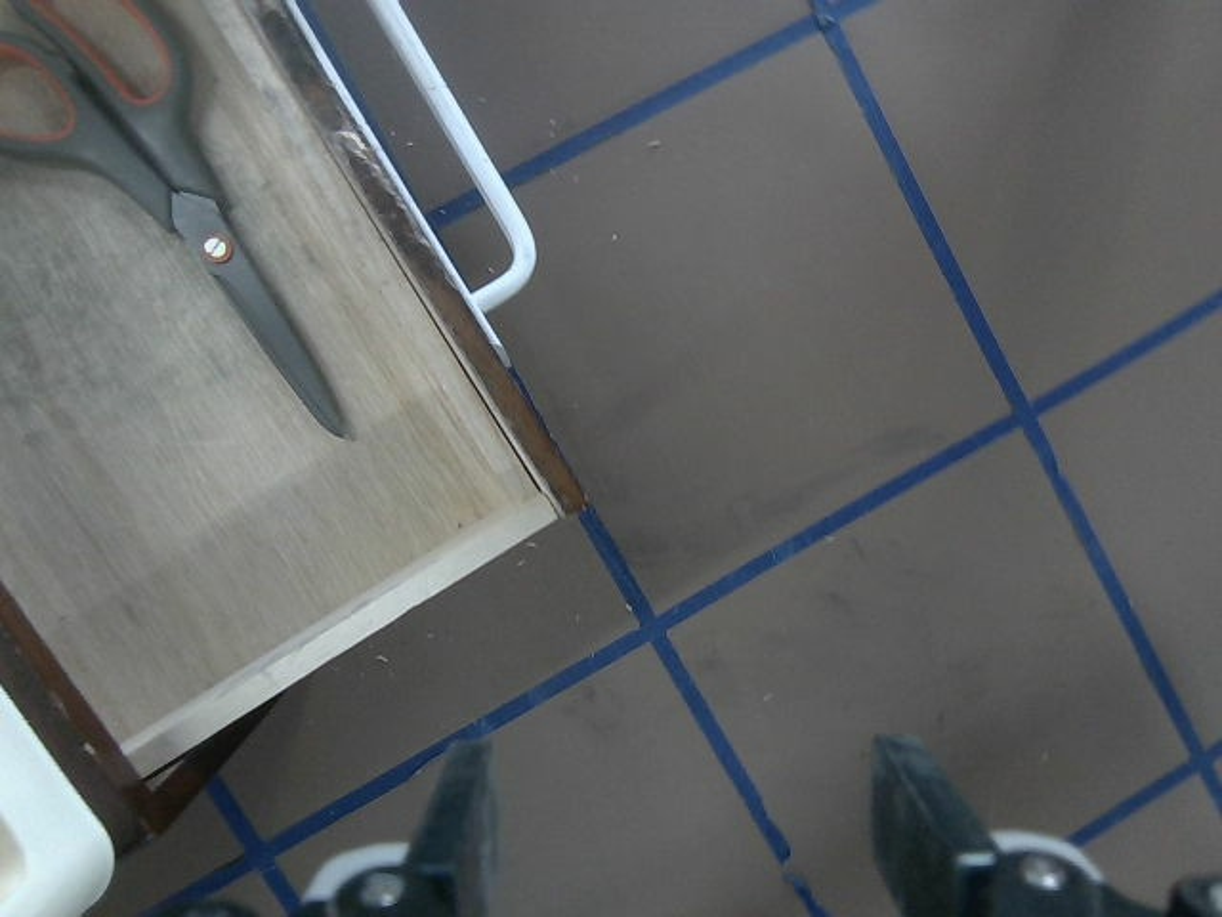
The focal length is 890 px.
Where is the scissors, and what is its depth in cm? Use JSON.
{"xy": [107, 123], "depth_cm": 30.9}
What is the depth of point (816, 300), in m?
0.476
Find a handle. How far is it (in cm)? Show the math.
Location: (121, 42)
Edges: (106, 106), (179, 42)
Size in pixels = sqrt((179 - 106)^2 + (106 - 42)^2) = 97 px
True size: about 3.4 cm
Distance from the camera = focal length * true size / size in pixels = 890 * 3.4 / 97 = 31.2 cm
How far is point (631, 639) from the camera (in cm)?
47.7
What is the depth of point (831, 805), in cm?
49.4
